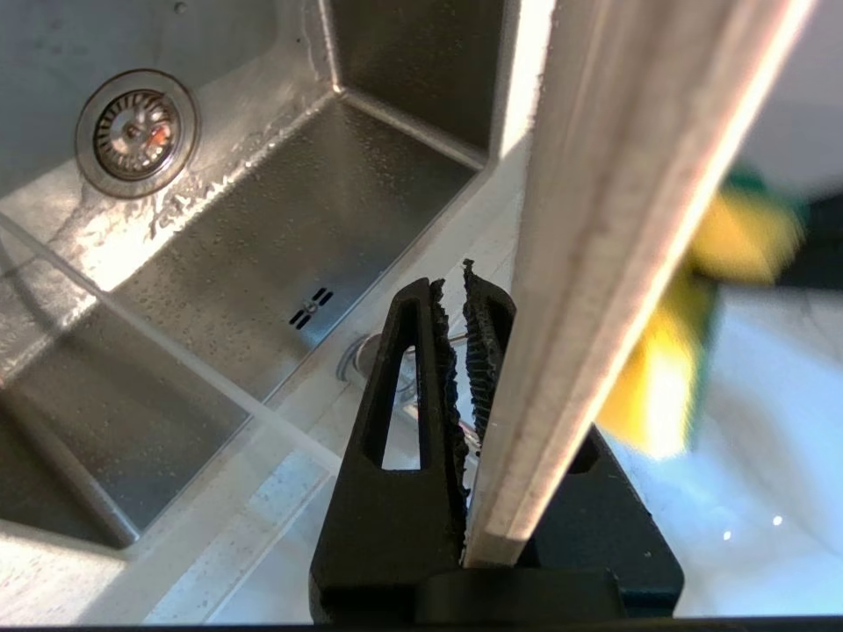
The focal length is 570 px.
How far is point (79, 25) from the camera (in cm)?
40.6
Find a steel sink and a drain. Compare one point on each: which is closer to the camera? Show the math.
Steel sink: at (276, 201), depth ~ 60.1 cm
Drain: at (137, 132), depth ~ 49.5 cm
Comparison: 49.5 < 60.1
Answer: drain
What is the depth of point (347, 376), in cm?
54.9
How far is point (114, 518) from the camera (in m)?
0.45
